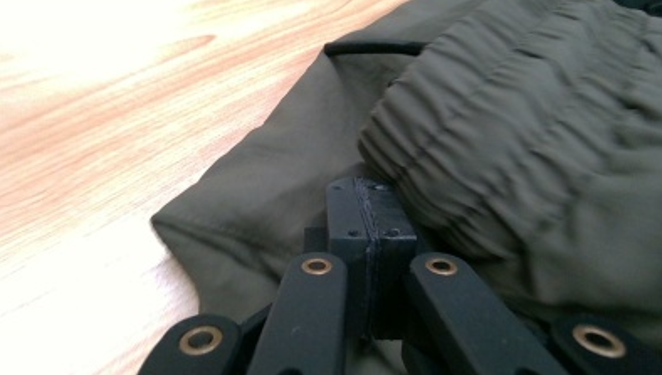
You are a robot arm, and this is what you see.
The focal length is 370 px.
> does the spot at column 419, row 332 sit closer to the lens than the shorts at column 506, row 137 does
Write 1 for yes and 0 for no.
1
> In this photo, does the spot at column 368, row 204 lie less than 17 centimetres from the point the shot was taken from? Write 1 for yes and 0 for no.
1
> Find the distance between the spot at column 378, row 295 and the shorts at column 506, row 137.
Straight line: 5.6 centimetres.
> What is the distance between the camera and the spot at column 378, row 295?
It's roughly 8.3 centimetres from the lens.
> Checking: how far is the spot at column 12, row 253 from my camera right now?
The camera is 10.4 centimetres from the spot at column 12, row 253.
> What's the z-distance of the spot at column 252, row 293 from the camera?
I'd estimate 9.5 centimetres.
